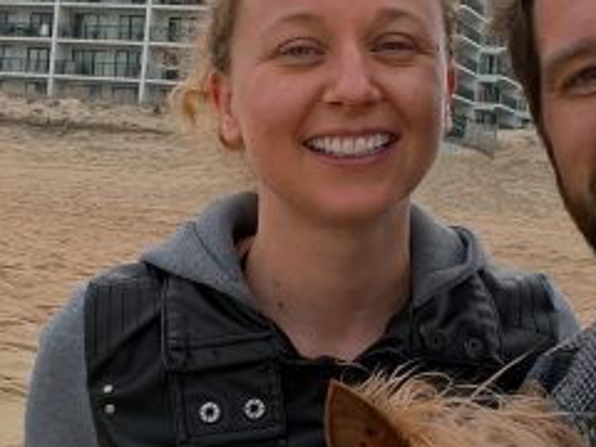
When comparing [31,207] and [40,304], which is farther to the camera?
[31,207]

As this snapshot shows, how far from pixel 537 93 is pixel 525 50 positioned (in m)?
0.14

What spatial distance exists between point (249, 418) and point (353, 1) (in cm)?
87

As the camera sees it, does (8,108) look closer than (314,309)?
No

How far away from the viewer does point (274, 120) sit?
2481mm

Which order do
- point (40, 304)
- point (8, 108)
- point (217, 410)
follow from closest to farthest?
point (217, 410), point (40, 304), point (8, 108)

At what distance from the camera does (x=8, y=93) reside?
38834mm

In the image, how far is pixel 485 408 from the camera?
7.20ft

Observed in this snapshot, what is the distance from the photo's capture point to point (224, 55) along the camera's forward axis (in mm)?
2725

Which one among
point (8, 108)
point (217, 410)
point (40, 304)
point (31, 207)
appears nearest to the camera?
point (217, 410)

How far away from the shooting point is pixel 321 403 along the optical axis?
7.87 ft

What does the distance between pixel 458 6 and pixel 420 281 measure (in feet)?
2.31

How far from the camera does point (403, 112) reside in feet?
8.14

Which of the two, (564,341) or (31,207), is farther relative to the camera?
(31,207)

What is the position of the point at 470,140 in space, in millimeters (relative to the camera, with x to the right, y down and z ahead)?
(4281, -2066, 30233)

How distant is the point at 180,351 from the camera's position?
7.80 feet

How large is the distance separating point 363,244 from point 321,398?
36 centimetres

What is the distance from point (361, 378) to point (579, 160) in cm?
61

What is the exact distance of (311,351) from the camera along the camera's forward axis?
252cm

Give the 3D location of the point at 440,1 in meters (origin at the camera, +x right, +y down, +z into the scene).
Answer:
(0.32, -0.49, 2.71)

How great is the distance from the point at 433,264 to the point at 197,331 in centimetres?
56

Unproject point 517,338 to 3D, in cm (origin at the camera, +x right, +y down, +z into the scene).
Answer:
(48, 25, 263)

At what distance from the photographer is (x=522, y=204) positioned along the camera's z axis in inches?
815
